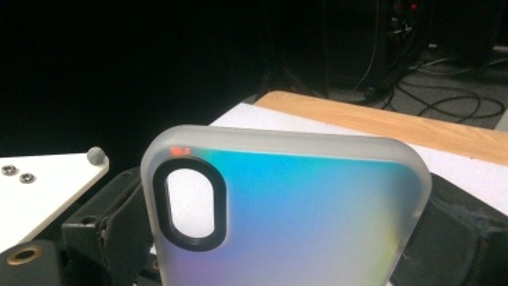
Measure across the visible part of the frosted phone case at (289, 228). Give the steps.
Actual size ≈ 6.5 cm
Edge pixels: (152, 228), (412, 228)
Apparent size = 412 − 152 = 260 px
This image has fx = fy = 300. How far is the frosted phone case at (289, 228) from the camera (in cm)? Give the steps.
Distance from the camera = focal length × actual size ÷ apparent size = 300 × 6.5 ÷ 260 = 7.5 cm
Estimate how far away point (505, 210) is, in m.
0.298
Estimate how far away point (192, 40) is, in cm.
127.3
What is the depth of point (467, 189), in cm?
32.8
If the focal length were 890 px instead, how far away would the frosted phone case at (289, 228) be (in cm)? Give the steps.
Distance from the camera = focal length × actual size ÷ apparent size = 890 × 6.5 ÷ 260 = 22.2 cm
